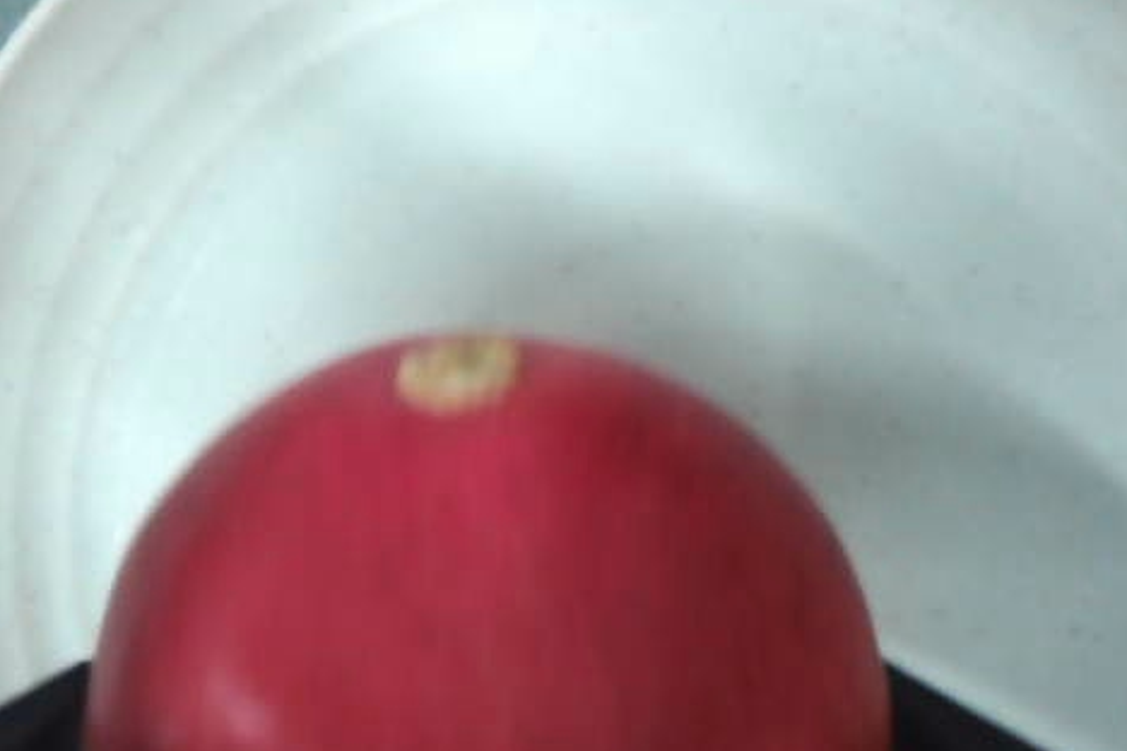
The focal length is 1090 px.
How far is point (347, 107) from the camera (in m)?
0.149
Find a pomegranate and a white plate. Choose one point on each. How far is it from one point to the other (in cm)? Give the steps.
Pomegranate: pixel (482, 679), depth: about 8.0 cm
White plate: pixel (844, 148), depth: about 12.9 cm
Gap in the image plane: about 6.7 cm
Depth gap = 12.9 - 8.0 = 4.9 cm
Straight-line distance = sqrt(gap in the image plane^2 + depth gap^2) = sqrt(6.7^2 + 4.9^2) = 8.3 cm
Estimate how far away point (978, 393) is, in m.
0.128
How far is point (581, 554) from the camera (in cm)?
8.4
